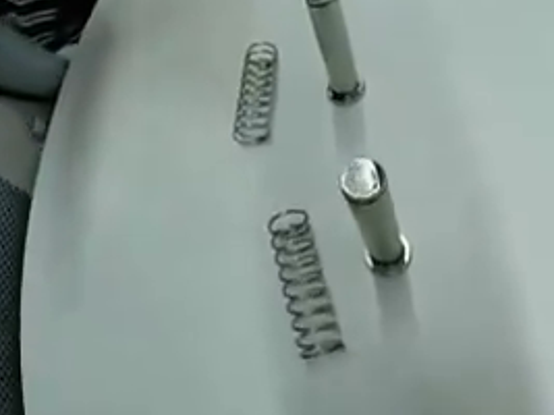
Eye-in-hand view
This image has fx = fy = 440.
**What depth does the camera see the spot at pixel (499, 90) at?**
170 mm

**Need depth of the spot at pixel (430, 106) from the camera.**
176 mm

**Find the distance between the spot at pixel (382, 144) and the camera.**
175 mm

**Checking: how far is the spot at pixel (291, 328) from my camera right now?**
154 mm

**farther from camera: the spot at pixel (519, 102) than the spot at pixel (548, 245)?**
Yes

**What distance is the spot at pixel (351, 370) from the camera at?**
141 mm

